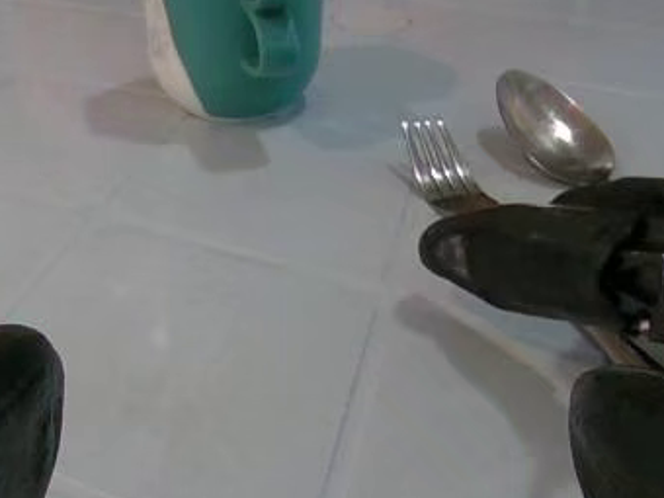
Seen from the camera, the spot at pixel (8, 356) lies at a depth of 8.7 cm.
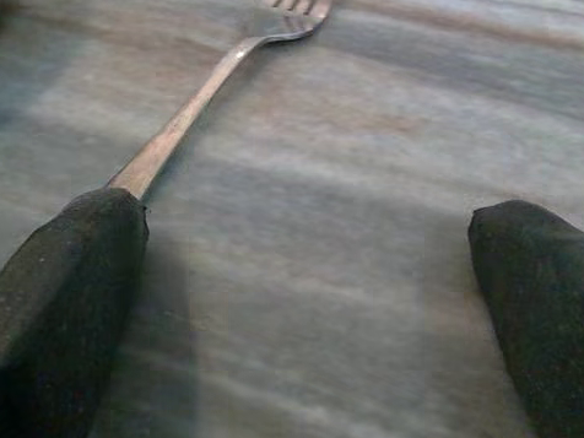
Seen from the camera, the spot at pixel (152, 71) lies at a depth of 14.0 cm.
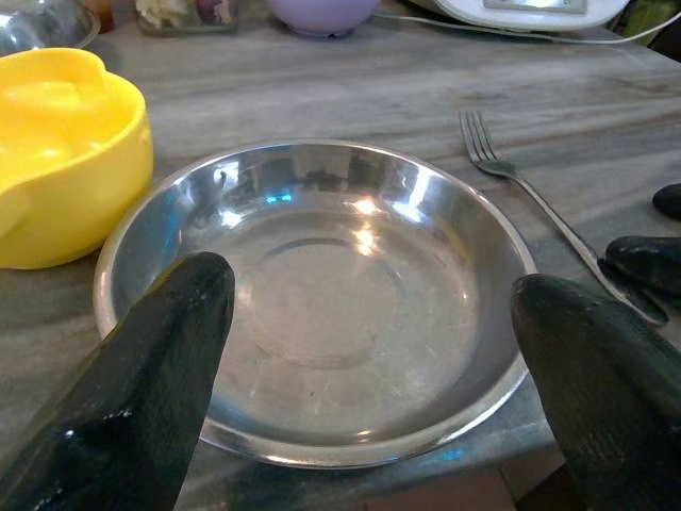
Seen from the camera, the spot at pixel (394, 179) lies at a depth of 22.3 cm.
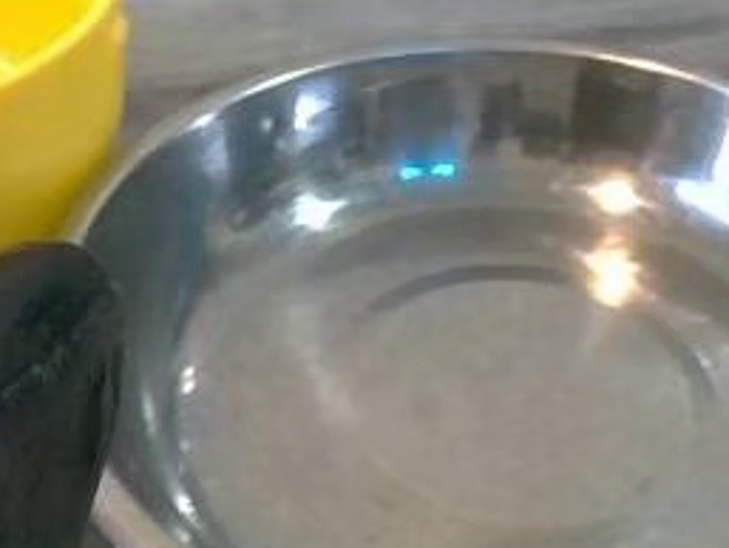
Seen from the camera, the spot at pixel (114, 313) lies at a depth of 10.2 cm.
